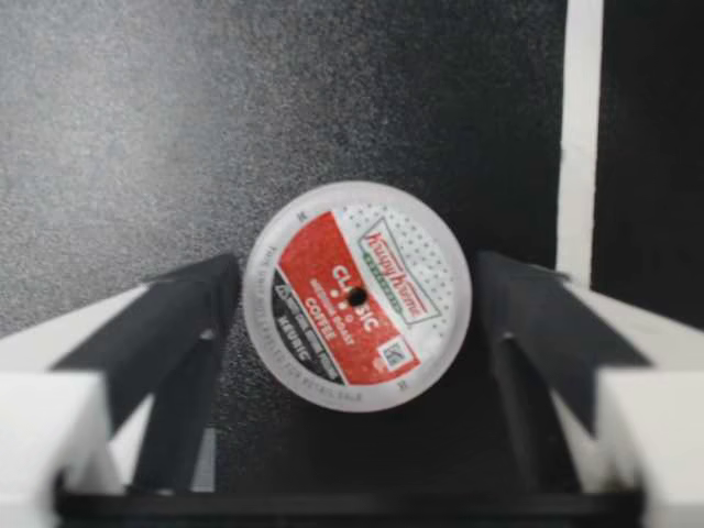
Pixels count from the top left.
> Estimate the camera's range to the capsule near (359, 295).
approximately 15.3 cm
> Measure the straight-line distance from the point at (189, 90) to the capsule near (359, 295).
approximately 8.2 cm
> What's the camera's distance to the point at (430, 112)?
approximately 18.8 cm
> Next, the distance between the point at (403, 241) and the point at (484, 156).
approximately 5.1 cm
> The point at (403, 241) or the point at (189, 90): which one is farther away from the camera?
the point at (189, 90)
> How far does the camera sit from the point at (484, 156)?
approximately 18.8 cm
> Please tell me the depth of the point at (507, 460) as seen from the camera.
approximately 19.3 cm
